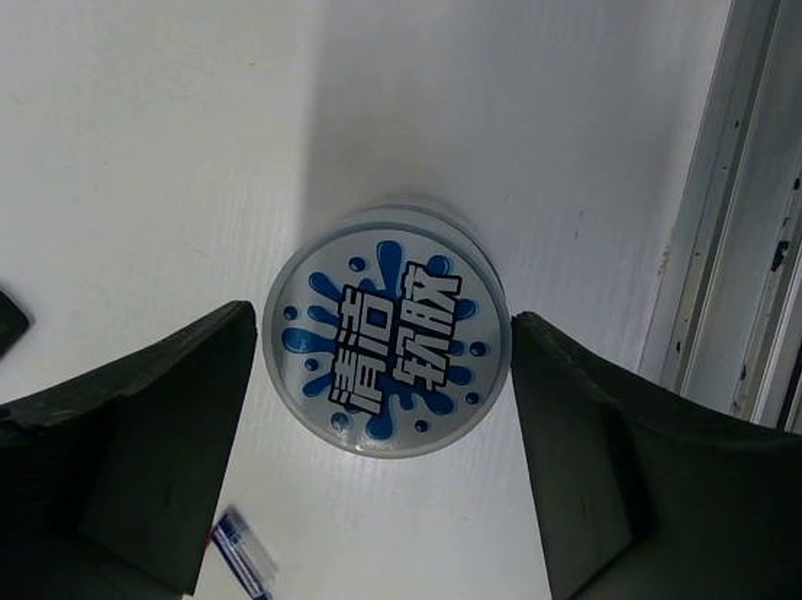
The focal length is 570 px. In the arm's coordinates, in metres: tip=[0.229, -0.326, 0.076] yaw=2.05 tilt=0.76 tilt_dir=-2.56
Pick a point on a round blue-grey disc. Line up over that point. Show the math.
Round blue-grey disc: pixel (385, 354)
Where the gripper would land: (378, 320)
Offset right in the image ≈ 0.003 m
Offset up in the image ≈ -0.007 m
Image right, in the arm's axes = (cos(yaw), sin(yaw)) = (cos(2.05), sin(2.05)) = (-0.461, 0.887)
Image up, in the arm's axes = (-sin(yaw), cos(yaw)) = (-0.887, -0.461)
Move = offset right * image right + offset up * image up = 0.003 * (-0.461, 0.887) + (-0.007) * (-0.887, -0.461) = (0.005, 0.006) m
Target = tip + move = (0.229, -0.326) + (0.005, 0.006) = (0.234, -0.320) m
Distance to move = sqrt(0.005^2 + 0.006^2) = 0.008 m
Lined up before the move (within 0.02 m)? 0.008 < 0.02, so yes
